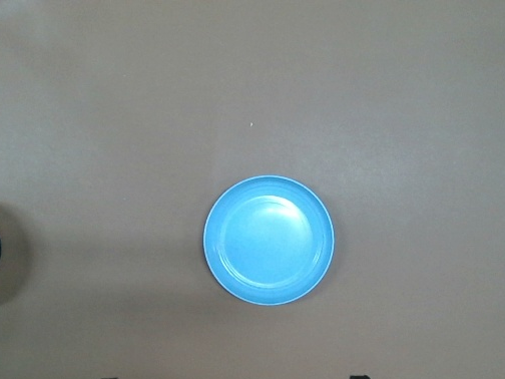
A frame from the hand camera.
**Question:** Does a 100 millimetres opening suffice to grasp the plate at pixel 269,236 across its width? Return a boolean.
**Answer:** false

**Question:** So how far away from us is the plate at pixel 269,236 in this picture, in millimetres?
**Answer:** 599

